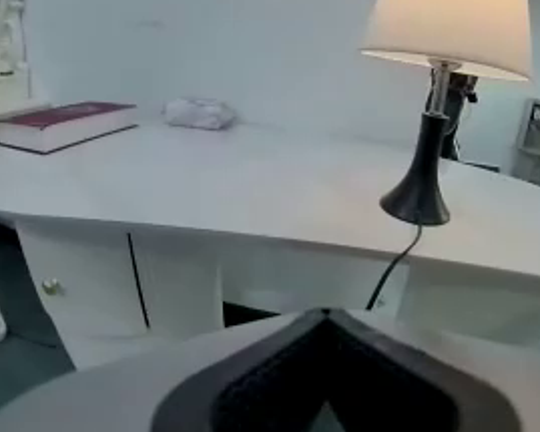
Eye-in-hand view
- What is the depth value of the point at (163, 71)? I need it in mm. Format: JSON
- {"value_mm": 803}
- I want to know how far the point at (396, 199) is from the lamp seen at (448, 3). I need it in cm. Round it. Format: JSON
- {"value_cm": 24}
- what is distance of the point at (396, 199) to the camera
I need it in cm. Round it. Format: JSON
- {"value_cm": 37}
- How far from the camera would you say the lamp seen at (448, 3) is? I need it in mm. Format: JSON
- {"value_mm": 210}
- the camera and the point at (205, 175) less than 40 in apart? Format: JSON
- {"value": true}
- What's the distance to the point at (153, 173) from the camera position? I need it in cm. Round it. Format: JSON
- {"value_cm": 45}
